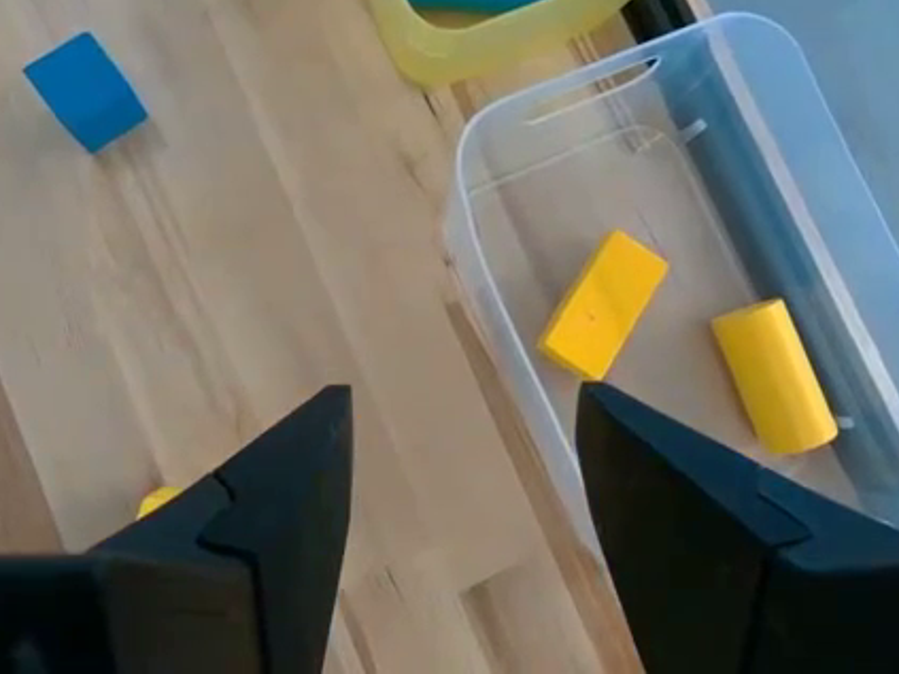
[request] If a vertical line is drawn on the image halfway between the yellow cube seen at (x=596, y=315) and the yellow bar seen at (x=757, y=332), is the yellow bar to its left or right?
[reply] Right.
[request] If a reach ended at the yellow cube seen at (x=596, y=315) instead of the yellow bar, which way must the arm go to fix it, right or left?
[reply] Right.
